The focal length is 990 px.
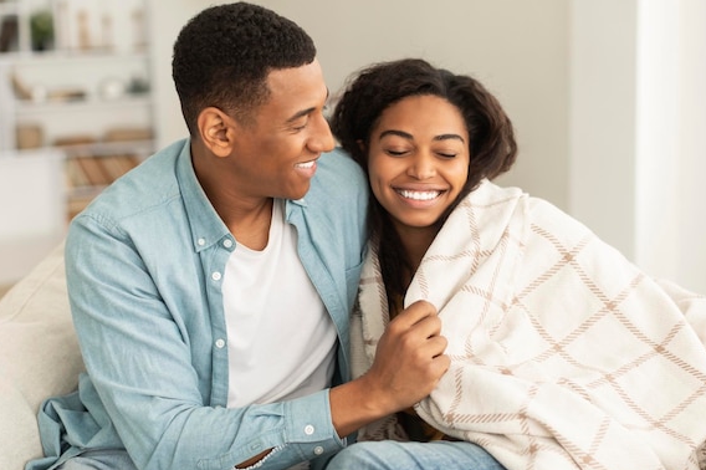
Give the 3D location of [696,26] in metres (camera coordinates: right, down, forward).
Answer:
(0.97, -0.59, 2.81)

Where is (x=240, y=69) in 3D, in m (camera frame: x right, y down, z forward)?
(-0.18, -0.26, 1.56)

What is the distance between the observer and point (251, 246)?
67.0 inches

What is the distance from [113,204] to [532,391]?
2.34ft

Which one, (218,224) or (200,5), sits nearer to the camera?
(218,224)

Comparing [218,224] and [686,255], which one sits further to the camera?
[686,255]

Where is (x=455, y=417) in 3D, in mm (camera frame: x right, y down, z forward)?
(153, 272, 1486)

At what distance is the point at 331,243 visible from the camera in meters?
1.73

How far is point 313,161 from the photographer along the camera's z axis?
5.34 feet

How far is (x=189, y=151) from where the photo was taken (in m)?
1.72

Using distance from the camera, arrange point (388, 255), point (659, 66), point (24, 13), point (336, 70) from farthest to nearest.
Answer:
point (24, 13) → point (336, 70) → point (659, 66) → point (388, 255)

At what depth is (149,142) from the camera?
614 centimetres

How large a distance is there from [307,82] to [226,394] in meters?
0.52

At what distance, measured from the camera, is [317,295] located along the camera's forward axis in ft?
5.65

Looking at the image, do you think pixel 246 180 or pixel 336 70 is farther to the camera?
pixel 336 70

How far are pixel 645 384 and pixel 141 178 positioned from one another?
0.89 m

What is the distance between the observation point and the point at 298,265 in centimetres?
171

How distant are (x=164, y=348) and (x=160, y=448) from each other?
0.15 metres

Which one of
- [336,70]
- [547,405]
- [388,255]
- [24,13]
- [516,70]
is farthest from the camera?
[24,13]

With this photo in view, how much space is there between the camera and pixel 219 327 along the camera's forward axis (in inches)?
63.8

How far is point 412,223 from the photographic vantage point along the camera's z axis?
1.76 meters

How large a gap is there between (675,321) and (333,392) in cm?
57

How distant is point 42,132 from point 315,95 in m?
4.81
